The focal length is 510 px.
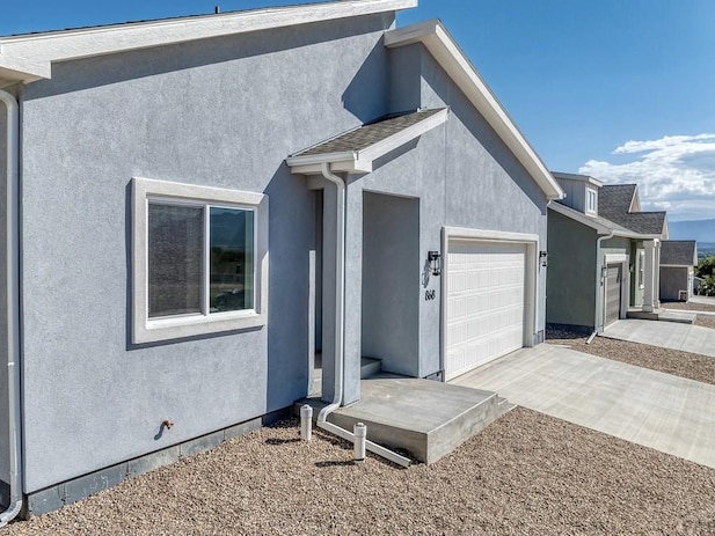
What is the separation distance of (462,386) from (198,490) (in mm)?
6022

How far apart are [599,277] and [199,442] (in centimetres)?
1651

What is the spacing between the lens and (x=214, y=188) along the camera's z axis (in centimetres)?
653

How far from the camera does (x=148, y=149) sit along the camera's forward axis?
585 cm

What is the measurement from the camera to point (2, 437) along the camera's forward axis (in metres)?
5.14

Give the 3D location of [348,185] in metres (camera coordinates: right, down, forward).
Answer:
(-0.14, -1.23, 7.66)

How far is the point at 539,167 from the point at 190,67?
434 inches

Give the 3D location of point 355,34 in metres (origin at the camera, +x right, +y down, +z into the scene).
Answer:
(-0.04, -4.18, 9.16)

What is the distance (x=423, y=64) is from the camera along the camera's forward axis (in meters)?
10.1

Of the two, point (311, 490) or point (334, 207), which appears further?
point (334, 207)

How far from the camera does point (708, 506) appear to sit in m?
6.26

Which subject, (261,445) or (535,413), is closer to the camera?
(261,445)

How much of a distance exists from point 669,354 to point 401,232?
10.8 metres

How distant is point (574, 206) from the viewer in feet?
66.3

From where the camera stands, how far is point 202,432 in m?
6.57

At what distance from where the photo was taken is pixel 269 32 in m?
7.33

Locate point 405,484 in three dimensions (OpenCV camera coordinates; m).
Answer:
(0.56, 2.58, 6.11)

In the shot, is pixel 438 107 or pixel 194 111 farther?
pixel 438 107

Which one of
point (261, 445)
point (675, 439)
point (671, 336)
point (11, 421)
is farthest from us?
point (671, 336)

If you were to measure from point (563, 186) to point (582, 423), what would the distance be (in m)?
13.5

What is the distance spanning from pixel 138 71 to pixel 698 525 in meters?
8.05

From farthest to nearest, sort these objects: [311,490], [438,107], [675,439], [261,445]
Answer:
[438,107]
[675,439]
[261,445]
[311,490]

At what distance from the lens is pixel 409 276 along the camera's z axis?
9797 millimetres
